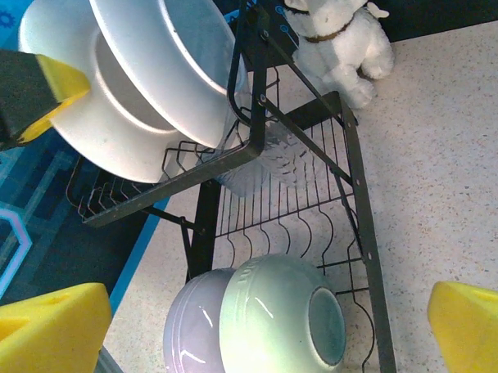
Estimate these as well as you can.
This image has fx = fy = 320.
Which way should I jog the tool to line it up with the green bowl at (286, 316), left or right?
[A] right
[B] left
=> [A] right
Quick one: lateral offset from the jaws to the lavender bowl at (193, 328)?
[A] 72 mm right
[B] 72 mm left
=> [B] 72 mm left
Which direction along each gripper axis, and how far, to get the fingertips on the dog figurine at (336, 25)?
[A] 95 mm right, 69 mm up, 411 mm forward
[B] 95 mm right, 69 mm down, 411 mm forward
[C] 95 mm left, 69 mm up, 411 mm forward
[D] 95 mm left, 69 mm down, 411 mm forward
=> [A] 95 mm right, 69 mm up, 411 mm forward
